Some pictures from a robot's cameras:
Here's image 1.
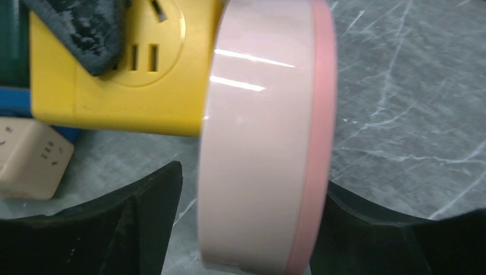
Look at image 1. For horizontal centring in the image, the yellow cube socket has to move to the right.
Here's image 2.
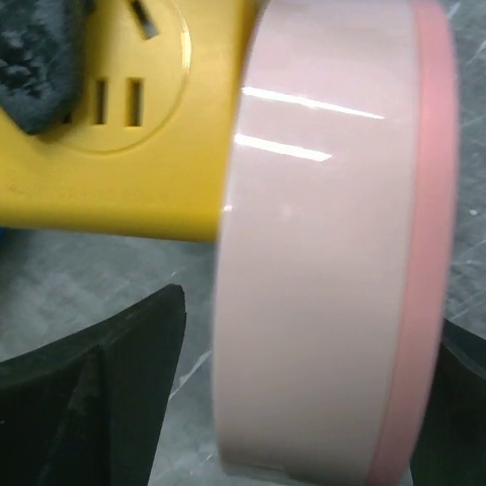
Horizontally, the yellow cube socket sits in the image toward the left.
